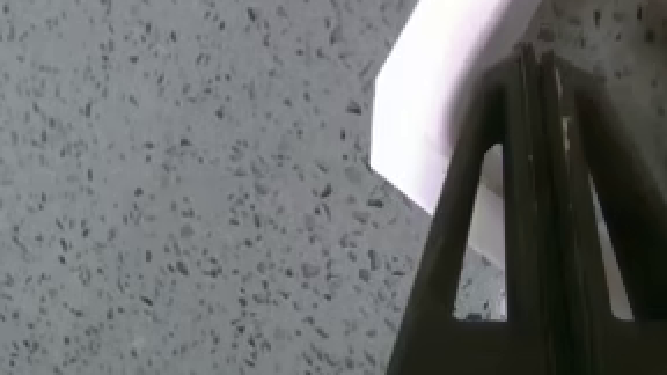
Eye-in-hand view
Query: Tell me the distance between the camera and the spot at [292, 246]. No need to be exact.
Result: 203 mm
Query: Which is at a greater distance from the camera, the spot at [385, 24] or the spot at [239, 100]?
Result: The spot at [239, 100]
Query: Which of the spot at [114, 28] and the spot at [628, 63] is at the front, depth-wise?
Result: The spot at [628, 63]
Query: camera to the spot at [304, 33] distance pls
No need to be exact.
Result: 192 mm
